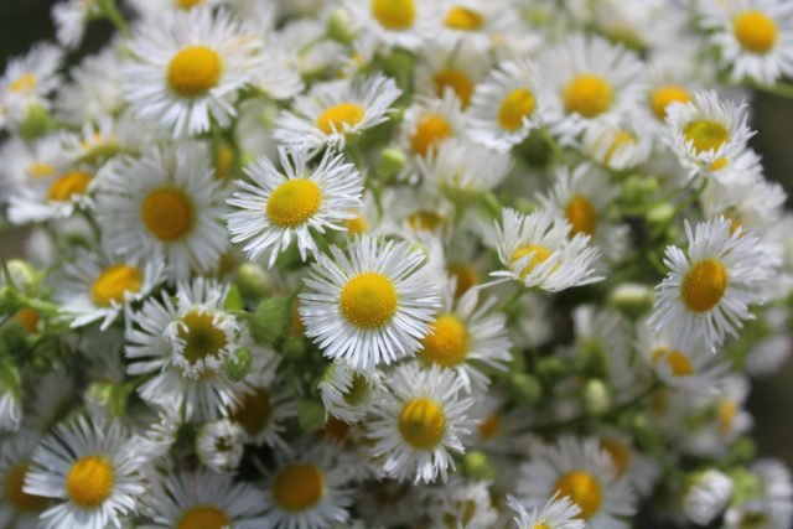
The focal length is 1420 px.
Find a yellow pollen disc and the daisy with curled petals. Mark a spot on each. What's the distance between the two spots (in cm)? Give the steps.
Yellow pollen disc: at (368, 300), depth ≈ 17.9 cm
Daisy with curled petals: at (369, 301), depth ≈ 17.9 cm
Offset in the image plane ≈ 0.0 cm
Depth offset = 17.9 − 17.9 = 0.0 cm
Total distance = √(offset in the image plane² + depth offset²) = √(0.0² + 0.0²) = 0.0 cm
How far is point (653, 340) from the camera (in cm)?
20.4
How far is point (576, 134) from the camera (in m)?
0.209
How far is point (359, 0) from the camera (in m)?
0.216
